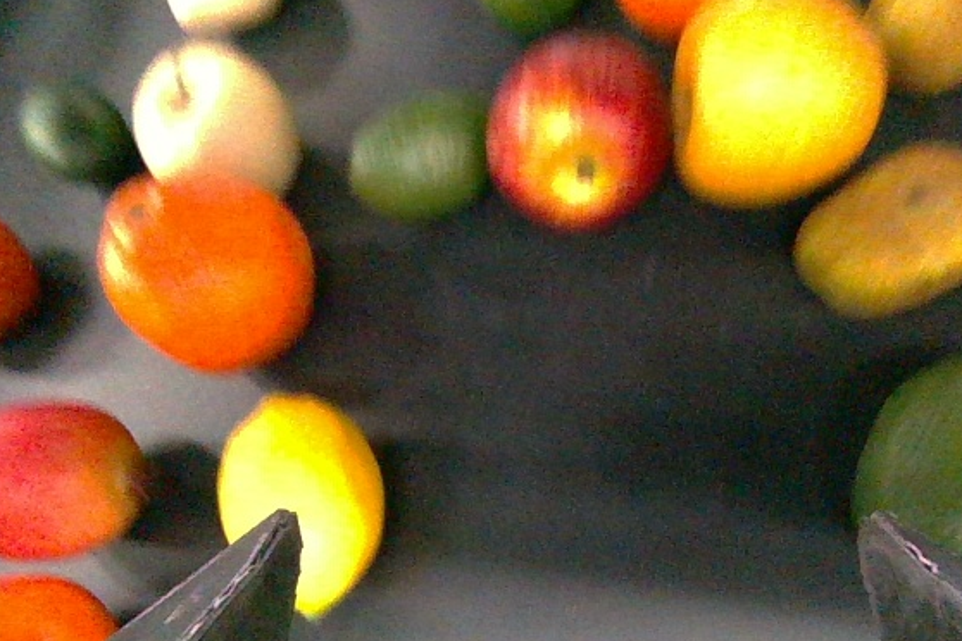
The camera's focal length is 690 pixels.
**Am I, at my fingertips, closer than 14 cm to the reddish fruit located at (54,466)?**
No.

**For alignment with the yellow-green apple located at (211,109), is a rightward move of the end effector required?**
No.

**Lateral offset direction of the lemon located at (299,457) relative to the TCP: left or right?**
Left.

**What's the approach-axis offset to the lemon located at (299,457) from the fingertips?**
About 13.6 cm.

**Along the gripper's forward direction, how far do the fingertips have left to the yellow-green apple located at (211,109)?**
About 28.1 cm.

